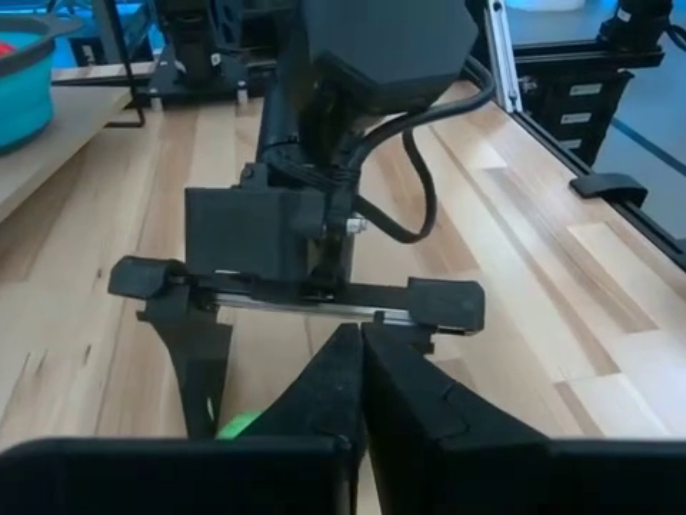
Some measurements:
Measured in 3D, the distance from the spot at pixel (626, 57) to the spot at pixel (622, 258) is 45 centimetres.
From where the picture was taken, the spot at pixel (626, 57) is about 65 centimetres away.
The spot at pixel (622, 258) lies at roughly 35 centimetres from the camera.
The camera sees the spot at pixel (25, 119) at a depth of 38 centimetres.
The z-distance from the camera to the spot at pixel (230, 160) is 47 centimetres.
From the lens, the spot at pixel (440, 412) is about 6 centimetres away.
The distance between the camera and the spot at pixel (232, 170) comes out to 45 centimetres.
The distance of the spot at pixel (615, 162) from the spot at pixel (25, 119) is about 232 centimetres.
